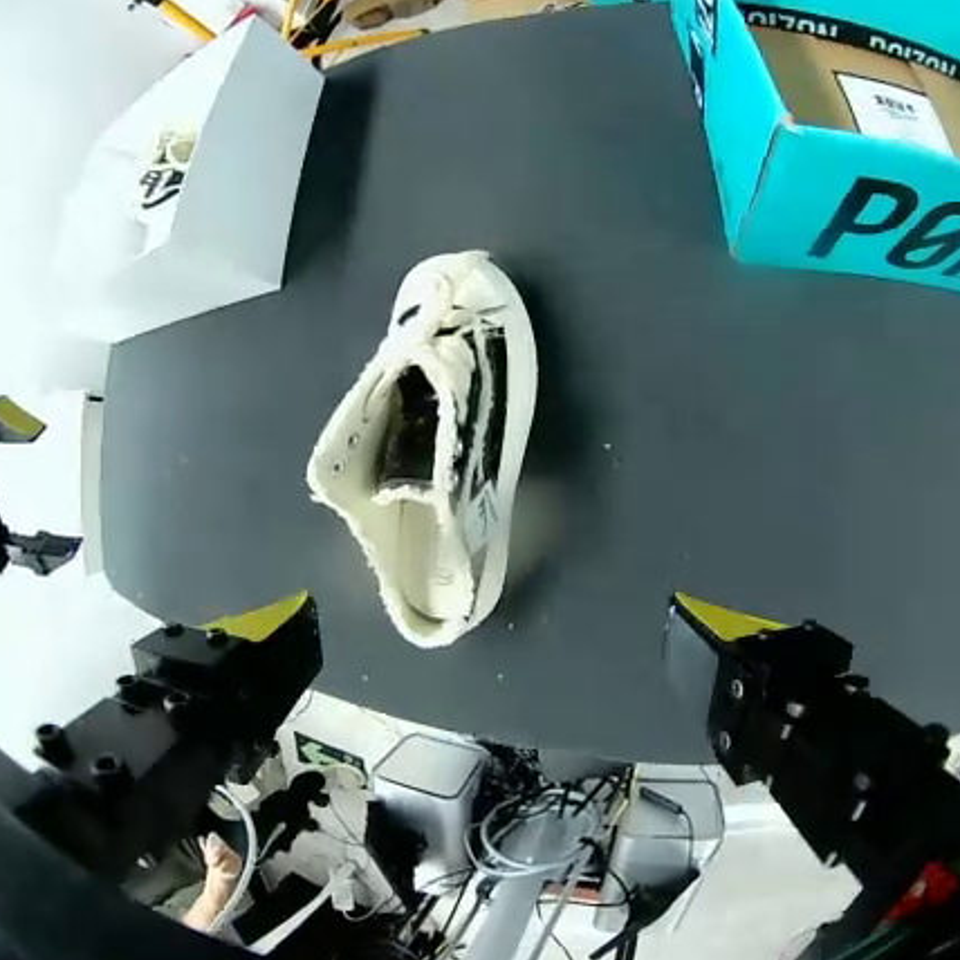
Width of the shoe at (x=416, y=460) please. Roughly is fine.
I'd put it at 12 cm.
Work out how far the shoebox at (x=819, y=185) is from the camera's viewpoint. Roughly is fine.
The shoebox at (x=819, y=185) sits about 17 cm away.
